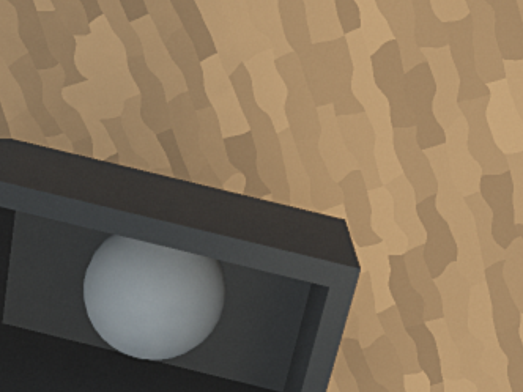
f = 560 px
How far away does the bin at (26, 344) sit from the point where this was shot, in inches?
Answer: 9.9
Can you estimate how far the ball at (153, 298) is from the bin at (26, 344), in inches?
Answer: 3.6
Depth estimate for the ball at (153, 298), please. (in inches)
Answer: 7.8
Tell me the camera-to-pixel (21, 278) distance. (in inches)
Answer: 10.3
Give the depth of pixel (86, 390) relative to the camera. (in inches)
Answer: 8.8
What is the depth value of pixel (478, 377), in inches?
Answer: 9.9
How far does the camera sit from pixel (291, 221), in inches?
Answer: 8.4
